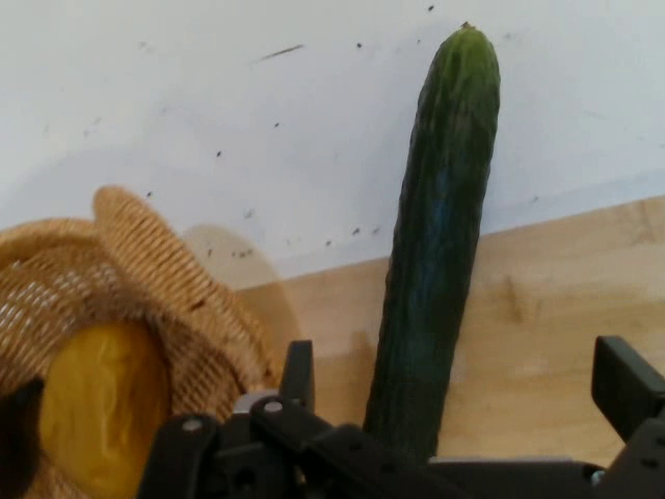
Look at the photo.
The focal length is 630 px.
closer one? the spot at pixel (132, 177) / the spot at pixel (641, 168) Answer: The spot at pixel (641, 168)
Given the spot at pixel (581, 280) and the spot at pixel (25, 206), return the one closer to the camera. Answer: The spot at pixel (581, 280)
For this image, determine the depth of the spot at pixel (482, 186). Answer: 292 millimetres
Give me the depth of the spot at pixel (363, 364). Answer: 328 millimetres
Give me the depth of the spot at pixel (535, 362). Answer: 296 millimetres
Find the distance between the spot at pixel (482, 186) and the spot at pixel (641, 168). Answer: 79 millimetres
